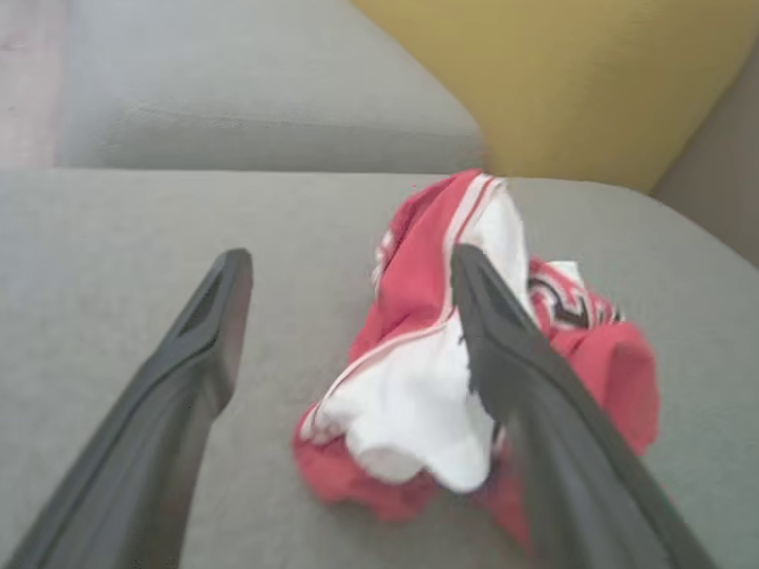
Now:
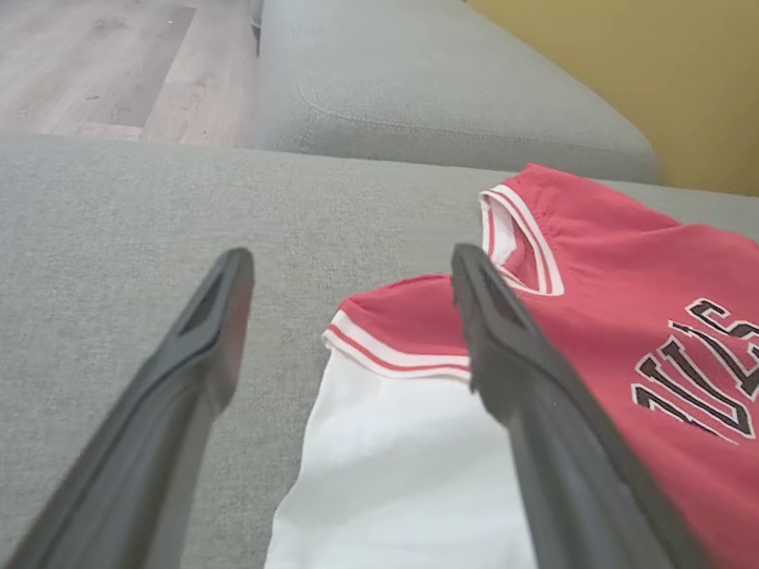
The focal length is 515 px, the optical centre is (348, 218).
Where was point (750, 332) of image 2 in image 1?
hidden
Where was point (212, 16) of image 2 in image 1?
out of view
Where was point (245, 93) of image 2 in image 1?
[64, 59]
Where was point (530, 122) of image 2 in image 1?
[363, 108]
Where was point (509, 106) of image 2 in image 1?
[342, 91]
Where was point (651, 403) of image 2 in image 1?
hidden
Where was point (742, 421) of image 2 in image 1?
hidden
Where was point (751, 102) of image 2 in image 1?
[563, 87]
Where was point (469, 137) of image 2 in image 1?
[301, 127]
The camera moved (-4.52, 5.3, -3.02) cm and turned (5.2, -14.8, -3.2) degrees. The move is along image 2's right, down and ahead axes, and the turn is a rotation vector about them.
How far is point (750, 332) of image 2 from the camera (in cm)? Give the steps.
Match in image 1: hidden, so can't triangulate
Depth ≈ 29.9 cm
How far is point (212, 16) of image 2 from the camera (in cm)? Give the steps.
Match in image 1: out of view, so can't triangulate
Depth ≈ 216.6 cm
